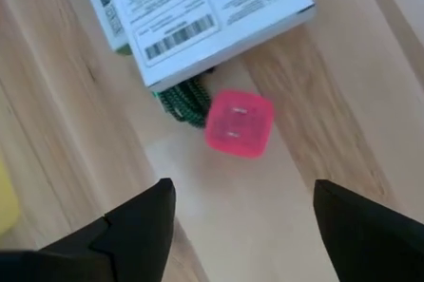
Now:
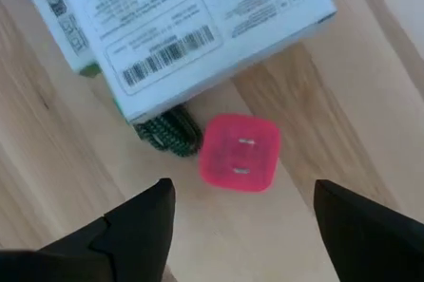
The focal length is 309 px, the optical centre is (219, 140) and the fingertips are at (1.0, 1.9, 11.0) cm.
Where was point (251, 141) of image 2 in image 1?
[244, 110]
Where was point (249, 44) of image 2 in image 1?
[241, 29]
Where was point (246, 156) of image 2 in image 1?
[244, 125]
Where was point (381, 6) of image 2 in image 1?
[390, 2]
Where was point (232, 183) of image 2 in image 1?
[233, 149]
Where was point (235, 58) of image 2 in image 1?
[230, 40]
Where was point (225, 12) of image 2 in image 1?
[224, 4]
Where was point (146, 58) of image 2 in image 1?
[163, 39]
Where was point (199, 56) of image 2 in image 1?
[202, 38]
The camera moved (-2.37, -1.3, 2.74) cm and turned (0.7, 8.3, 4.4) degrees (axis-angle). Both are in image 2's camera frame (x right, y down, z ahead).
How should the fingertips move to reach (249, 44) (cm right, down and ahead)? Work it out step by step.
Match in image 1: (241, 29)
Lens distortion: small
Corrected for the turn = (241, 29) rotated by (-0.7, -8.3, -4.4) degrees = (188, 33)
Disparity in x = 188 − 249 = -61 px
Pixels from centre = 188 − 219 = -31 px
Depth = (focal length × move right − pixels from centre × move ahead) / disparity = (309 × (-2.37) − (-31) × 2.74) / (-61) = (-732.33 − (-84.94)) / (-61) = -647.39 / (-61) = 10.6 cm
Right of the camera = (x − centre x) × depth / focal length = (249 − 219) × 10.6 / 309 = 1.0 cm
Down from the camera = (y − centre y) × depth / focal length = (44 − 140) × 10.6 / 309 = -3.3 cm
From the fingertips = (right, down, depth) − fingertips = (1.0, -3.3, 10.6) − (1.0, 1.9, 11.0) = (0.0, -5.2, -0.4) cm
Between the fingers? no
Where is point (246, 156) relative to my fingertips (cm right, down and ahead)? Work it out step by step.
Match in image 1: (244, 125)
Lens distortion: small
Corrected for the turn = (244, 125) rotated by (-0.7, -8.3, -4.4) degrees = (198, 129)
Disparity in x = 198 − 246 = -48 px
Pixels from centre = 198 − 219 = -21 px
Depth = (focal length × move right − pixels from centre × move ahead) / disparity = (309 × (-2.37) − (-21) × 2.74) / (-48) = (-732.33 − (-57.54)) / (-48) = -674.79 / (-48) = 14.1 cm
Right of the camera = (x − centre x) × depth / focal length = (246 − 219) × 14.1 / 309 = 1.2 cm
Down from the camera = (y − centre y) × depth / focal length = (156 − 140) × 14.1 / 309 = 0.7 cm
From the fingertips = (right, down, depth) − fingertips = (1.2, 0.7, 14.1) − (1.0, 1.9, 11.0) = (0.2, -1.2, 3.1) cm
Between the fingers? no
